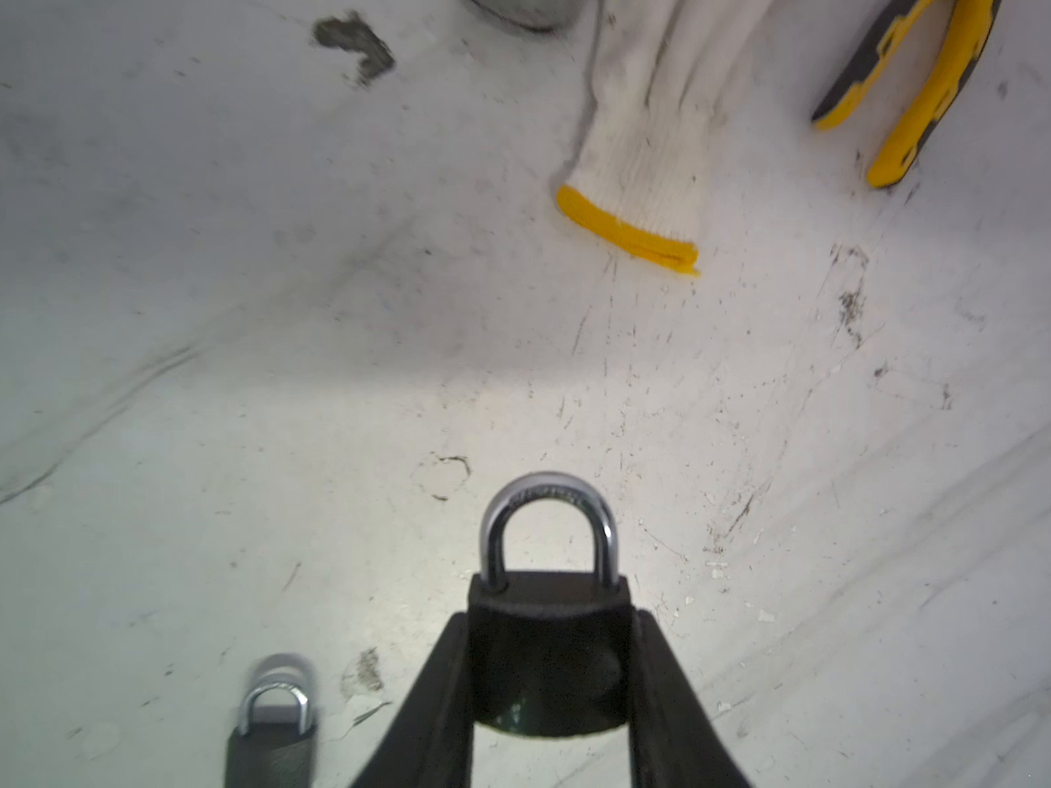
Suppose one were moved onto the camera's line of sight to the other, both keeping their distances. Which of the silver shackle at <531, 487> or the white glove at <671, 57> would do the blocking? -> the silver shackle
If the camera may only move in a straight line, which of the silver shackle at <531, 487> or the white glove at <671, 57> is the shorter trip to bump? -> the silver shackle
